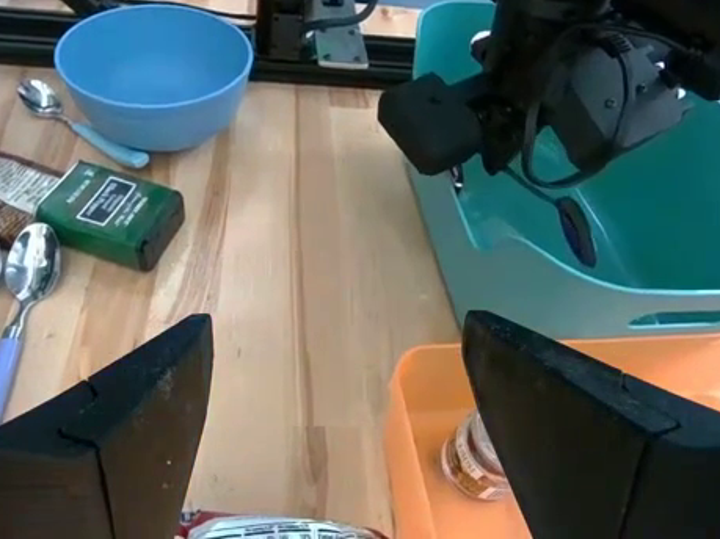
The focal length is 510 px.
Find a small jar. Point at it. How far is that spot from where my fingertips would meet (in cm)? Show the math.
Where the fingertips would meet: pixel (351, 341), depth ≈ 10.9 cm
Small jar: pixel (476, 455), depth ≈ 25.1 cm
Ahead = object depth − fingertip depth = 25.1 − 10.9 = 14.2 cm
Right of the fingertips ≈ 7.6 cm
Down from the fingertips ≈ 8.1 cm
Distance = √(ahead² + right² + down²) = √(14.2² + 7.6² + 8.1²) = 18.0 cm
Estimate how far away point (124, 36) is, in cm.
43.7
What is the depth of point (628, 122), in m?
0.248
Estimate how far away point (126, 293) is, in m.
0.338
